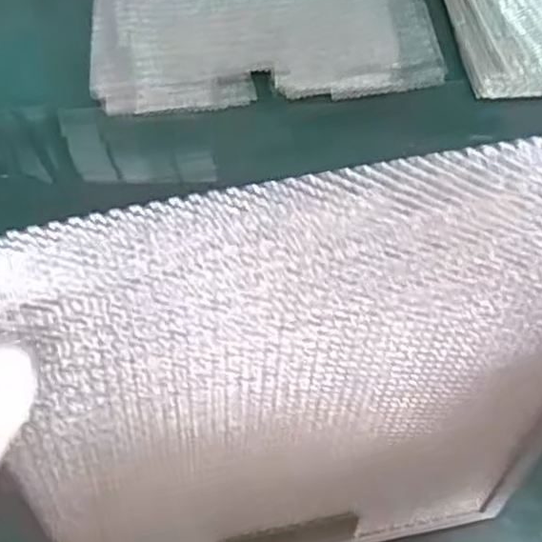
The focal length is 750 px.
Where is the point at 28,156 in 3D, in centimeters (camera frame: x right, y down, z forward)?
(-33.6, -15.8, 100.4)

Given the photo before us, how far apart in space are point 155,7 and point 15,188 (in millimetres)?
426

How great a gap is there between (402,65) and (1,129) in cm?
56.4

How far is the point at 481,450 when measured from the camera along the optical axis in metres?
0.441

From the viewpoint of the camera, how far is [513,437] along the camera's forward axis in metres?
0.431

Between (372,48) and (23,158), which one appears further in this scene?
(23,158)

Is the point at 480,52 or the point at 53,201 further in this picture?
the point at 53,201

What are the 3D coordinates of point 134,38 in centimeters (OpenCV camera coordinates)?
(-12.6, -21.5, 67.3)

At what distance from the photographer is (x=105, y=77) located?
678 millimetres

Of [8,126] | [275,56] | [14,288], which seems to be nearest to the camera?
[14,288]

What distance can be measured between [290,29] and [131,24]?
0.150 meters

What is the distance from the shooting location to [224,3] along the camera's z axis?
0.711 meters

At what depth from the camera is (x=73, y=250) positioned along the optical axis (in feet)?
1.450

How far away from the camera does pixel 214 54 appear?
68.0 centimetres

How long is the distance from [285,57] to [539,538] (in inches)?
35.98

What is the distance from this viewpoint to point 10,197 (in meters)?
1.008

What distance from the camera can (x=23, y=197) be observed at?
1016mm

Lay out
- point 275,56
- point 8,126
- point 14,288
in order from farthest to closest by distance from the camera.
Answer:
point 8,126
point 275,56
point 14,288

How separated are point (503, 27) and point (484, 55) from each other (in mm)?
33

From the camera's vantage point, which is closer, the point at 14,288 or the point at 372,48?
the point at 14,288

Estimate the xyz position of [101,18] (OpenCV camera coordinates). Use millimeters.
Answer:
(-164, -244, 701)

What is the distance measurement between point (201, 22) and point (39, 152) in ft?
1.315

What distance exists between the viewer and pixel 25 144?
98.8cm
